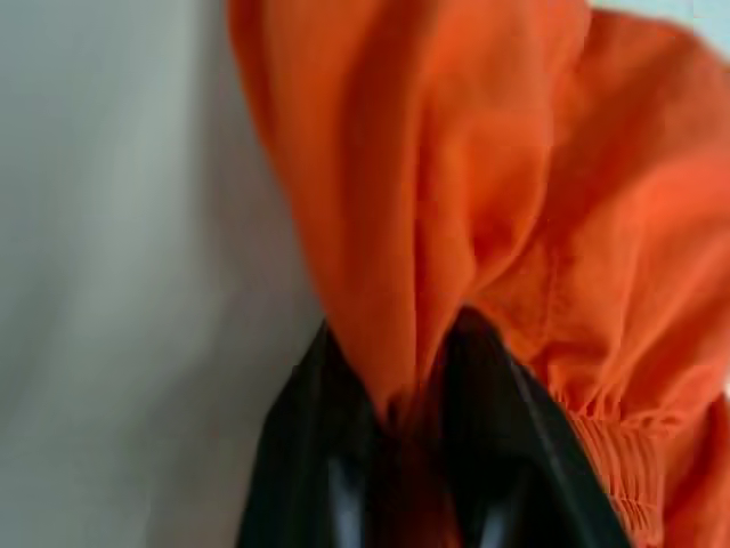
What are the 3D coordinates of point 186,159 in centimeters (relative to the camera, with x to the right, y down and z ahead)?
(-3.0, -1.9, 7.7)

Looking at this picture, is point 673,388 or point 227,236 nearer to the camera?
point 227,236

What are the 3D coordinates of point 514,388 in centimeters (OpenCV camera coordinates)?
(2.2, 1.6, 6.4)

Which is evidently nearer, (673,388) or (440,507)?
(440,507)

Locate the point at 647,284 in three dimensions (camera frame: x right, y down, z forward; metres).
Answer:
(0.068, 0.003, 0.106)

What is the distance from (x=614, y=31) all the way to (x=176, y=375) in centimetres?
13.2

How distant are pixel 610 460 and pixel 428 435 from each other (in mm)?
60

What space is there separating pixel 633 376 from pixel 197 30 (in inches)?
4.68

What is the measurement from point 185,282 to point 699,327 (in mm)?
121

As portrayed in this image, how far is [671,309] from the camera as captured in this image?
110 mm

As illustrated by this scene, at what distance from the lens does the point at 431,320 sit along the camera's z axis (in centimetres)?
6.7

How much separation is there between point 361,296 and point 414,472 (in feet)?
0.094

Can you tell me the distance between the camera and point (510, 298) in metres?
0.097

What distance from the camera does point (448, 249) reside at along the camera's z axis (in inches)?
2.77

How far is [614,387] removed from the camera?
10.4 cm

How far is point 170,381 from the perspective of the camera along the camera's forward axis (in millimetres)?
76

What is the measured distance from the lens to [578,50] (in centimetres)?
11.1

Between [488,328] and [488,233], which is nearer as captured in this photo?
[488,328]

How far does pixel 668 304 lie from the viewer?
10.9 centimetres

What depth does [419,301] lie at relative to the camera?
0.221ft
